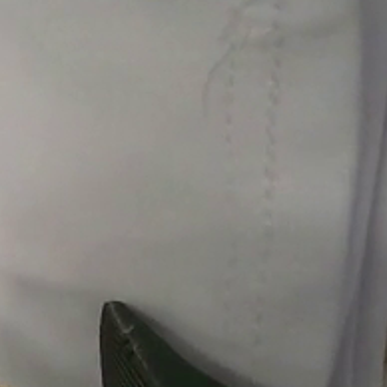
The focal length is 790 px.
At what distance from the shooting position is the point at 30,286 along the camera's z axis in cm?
16.2

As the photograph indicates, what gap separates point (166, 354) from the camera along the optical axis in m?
0.117

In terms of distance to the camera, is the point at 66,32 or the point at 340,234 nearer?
the point at 340,234

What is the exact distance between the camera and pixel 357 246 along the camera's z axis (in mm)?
124

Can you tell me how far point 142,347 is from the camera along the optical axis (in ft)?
0.386

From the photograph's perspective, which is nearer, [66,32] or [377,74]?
[377,74]

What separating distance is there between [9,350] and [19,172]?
1.63 inches

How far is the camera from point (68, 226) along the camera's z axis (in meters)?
0.154

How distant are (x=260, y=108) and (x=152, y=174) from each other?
0.024 metres

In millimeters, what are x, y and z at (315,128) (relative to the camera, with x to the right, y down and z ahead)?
(17, -10, 123)

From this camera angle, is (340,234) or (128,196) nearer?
(340,234)

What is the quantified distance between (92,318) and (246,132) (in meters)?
0.051

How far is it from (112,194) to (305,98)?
41mm

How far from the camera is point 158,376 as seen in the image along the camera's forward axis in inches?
4.15

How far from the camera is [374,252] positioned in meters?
0.123

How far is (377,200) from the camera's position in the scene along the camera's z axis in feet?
0.397

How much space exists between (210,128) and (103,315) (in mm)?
42

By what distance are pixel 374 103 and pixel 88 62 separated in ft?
0.169

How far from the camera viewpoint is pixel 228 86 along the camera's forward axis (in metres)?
0.130

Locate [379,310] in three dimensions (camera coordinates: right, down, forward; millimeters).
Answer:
(27, 17, 124)

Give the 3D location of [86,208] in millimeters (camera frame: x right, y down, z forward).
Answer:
(-20, 3, 150)
